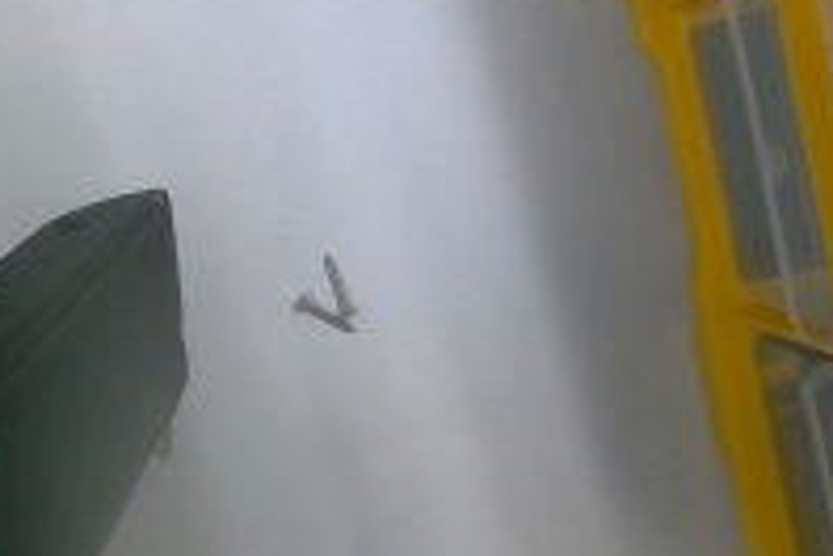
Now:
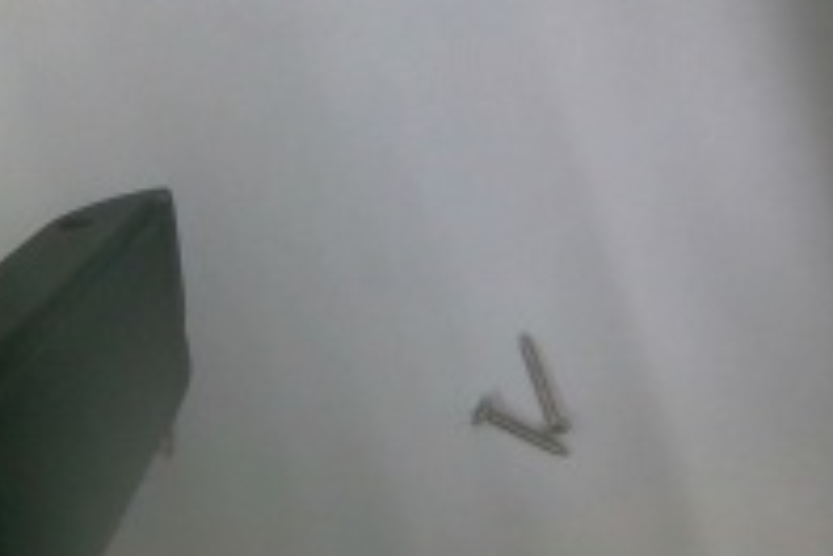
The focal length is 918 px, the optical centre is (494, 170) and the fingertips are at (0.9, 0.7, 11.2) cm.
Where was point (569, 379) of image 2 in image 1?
[355, 285]
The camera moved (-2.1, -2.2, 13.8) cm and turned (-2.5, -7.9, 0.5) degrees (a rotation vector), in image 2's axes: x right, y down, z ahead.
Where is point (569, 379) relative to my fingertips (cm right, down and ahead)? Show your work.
In image 1: (355, 285)
Lens distortion: small
With the camera's turn undone = (355, 285) rotated by (2.5, 7.9, -0.5) degrees = (484, 244)
Shift in y = 244 − 379 = -135 px
Pixels from centre = 244 − 170 = 74 px
Depth = (focal length × move down − pixels from centre × move ahead) ÷ shift = (918 × (-2.2) − 74 × 13.8) ÷ (-135) = (-2019.6 − 1021.2) ÷ (-135) = -3040.8 ÷ (-135) = 22.5 cm
Right of the camera = (x − centre x) × depth ÷ focal length = (569 − 494) × 22.5 ÷ 918 = 1.8 cm
Down from the camera = (y − centre y) × depth ÷ focal length = (379 − 170) × 22.5 ÷ 918 = 5.1 cm
From the fingertips = (right, down, depth) − fingertips = (1.8, 5.1, 22.5) − (0.9, 0.7, 11.2) = (0.9, 4.4, 11.3) cm
Between the fingers? no
